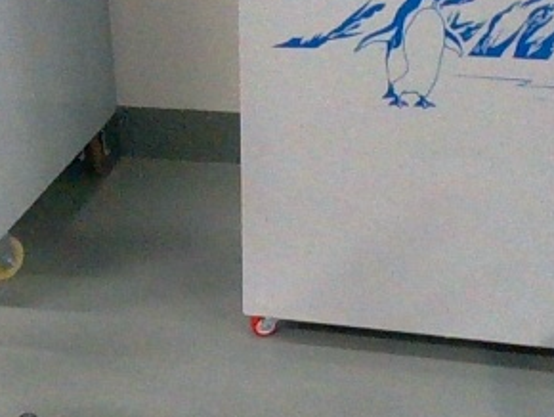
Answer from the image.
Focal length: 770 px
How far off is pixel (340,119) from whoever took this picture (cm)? ~83.1 centimetres
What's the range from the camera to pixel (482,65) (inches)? ~30.7 inches
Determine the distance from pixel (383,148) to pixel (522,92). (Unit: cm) ~15.3 centimetres
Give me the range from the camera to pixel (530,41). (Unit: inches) ~29.9 inches
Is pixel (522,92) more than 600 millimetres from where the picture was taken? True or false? true
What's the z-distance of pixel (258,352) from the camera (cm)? ~95.6 centimetres
